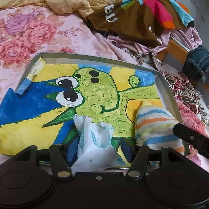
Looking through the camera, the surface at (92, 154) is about 11.6 centimeters away.
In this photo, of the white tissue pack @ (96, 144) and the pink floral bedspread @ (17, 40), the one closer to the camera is the white tissue pack.
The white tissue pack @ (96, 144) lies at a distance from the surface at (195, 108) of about 29.8 centimeters.
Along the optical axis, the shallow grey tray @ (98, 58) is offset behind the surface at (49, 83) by 5.3 centimeters.
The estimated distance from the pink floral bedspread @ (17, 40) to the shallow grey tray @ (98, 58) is 31.4 centimeters.
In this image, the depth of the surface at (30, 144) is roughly 15.6 centimeters.
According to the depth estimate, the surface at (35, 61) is 24.3 centimeters from the camera.
